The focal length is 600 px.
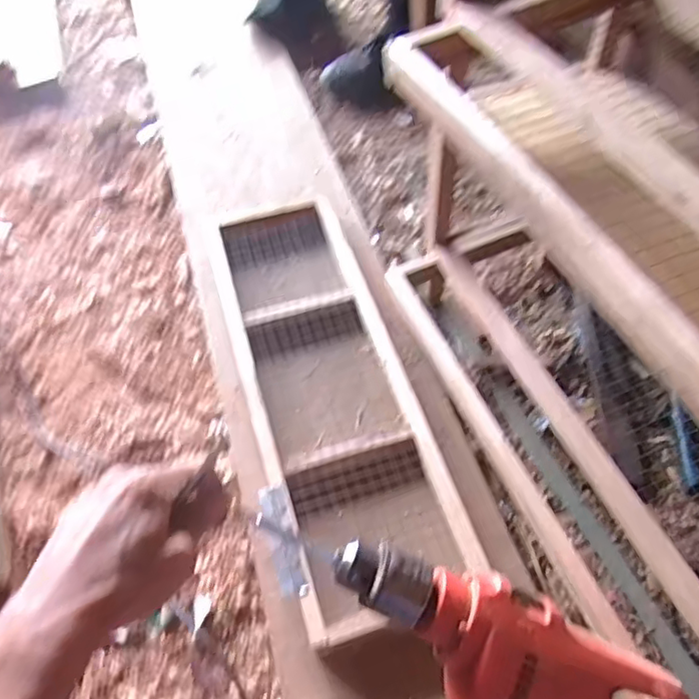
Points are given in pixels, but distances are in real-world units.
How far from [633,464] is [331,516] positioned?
38.5 cm

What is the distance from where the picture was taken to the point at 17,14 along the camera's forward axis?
1497mm

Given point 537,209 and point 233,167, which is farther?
point 233,167

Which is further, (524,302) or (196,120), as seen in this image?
(196,120)

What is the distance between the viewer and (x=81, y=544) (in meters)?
0.304

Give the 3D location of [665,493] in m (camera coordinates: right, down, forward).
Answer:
(0.382, 0.174, 0.716)

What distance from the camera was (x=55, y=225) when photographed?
1038mm

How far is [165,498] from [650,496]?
62.5 centimetres

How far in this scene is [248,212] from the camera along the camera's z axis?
95.6 centimetres

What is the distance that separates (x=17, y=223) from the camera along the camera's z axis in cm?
103.8

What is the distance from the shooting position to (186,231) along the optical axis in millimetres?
968

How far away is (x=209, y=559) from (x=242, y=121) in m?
0.796

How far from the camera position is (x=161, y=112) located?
1167mm

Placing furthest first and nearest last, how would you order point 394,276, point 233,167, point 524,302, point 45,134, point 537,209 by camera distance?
point 45,134, point 233,167, point 524,302, point 394,276, point 537,209

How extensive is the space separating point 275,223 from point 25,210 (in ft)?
1.529

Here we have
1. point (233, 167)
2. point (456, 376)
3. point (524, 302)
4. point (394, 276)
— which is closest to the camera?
point (456, 376)

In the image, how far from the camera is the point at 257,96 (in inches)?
46.84

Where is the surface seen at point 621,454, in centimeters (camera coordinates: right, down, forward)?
(34.6, 13.3, 75.7)

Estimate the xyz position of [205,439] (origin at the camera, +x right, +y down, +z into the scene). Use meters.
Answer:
(-0.185, 0.116, 0.778)

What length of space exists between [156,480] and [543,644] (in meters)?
0.244

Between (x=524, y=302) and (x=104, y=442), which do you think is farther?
(x=524, y=302)

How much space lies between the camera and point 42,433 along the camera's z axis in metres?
0.794

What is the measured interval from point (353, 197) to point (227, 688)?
737 millimetres
